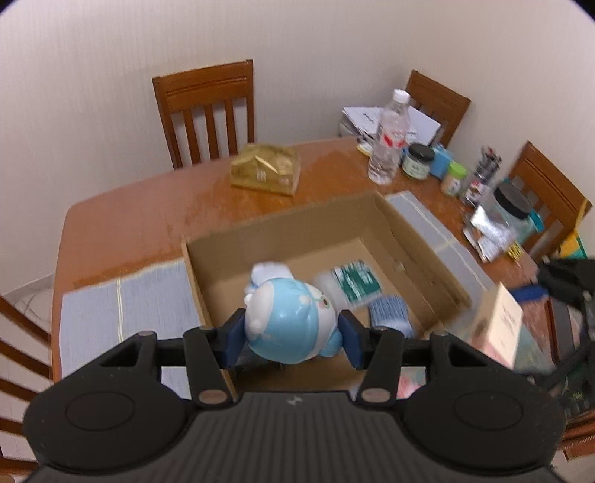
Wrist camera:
Jaw opening for the blue-and-white round toy at 290,326?
[A] 17.1 cm
[B] 4.5 cm
[C] 8.8 cm
[D] 33.3 cm
B
closest to cam between the blue-and-white round toy at 290,326 and the cardboard box at 315,239?
[A] the cardboard box
[B] the blue-and-white round toy
B
Using depth, how far is the blue-and-white round toy at 290,326 from the cardboard box at 315,239?
[A] 30.5 cm
[B] 45.7 cm
A
